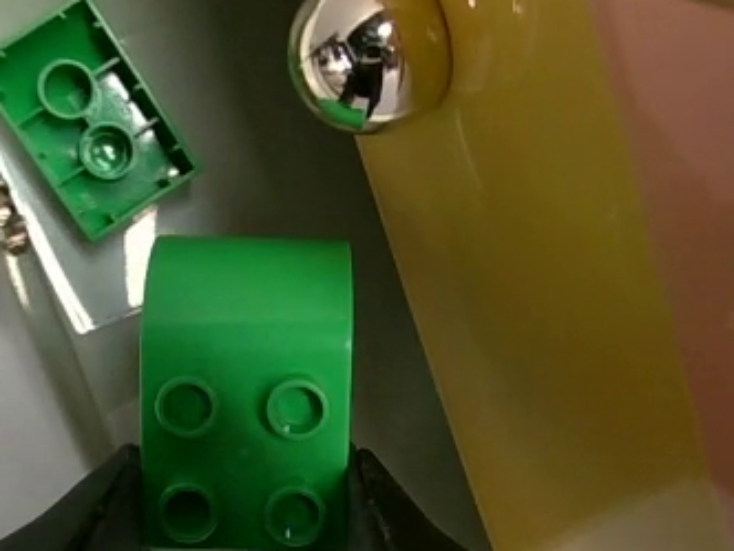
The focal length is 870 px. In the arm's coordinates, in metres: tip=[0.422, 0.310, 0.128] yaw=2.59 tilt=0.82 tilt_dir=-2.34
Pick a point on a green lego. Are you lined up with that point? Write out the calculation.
Green lego: at (246, 321)
Spot straight below the gripper: (246, 465)
Error right in the picture ≈ -0.004 m
Error up in the picture ≈ 0.026 m
Picture right, in the arm's axes = (cos(yaw), sin(yaw)) = (cos(2.59), sin(2.59)) = (-0.852, 0.524)
Picture up, in the arm's axes = (-sin(yaw), cos(yaw)) = (-0.524, -0.852)
Move = error right * picture right + error up * picture up = -0.004 * (-0.852, 0.524) + 0.026 * (-0.524, -0.852) = (-0.010, -0.024) m
New position = tip + move = (0.422, 0.310) + (-0.010, -0.024) = (0.412, 0.286) m
Distance to move = sqrt((-0.010)^2 + (-0.024)^2) = 0.026 m
Lined up (within 0.02 m)? 0.026 >= 0.02, so no
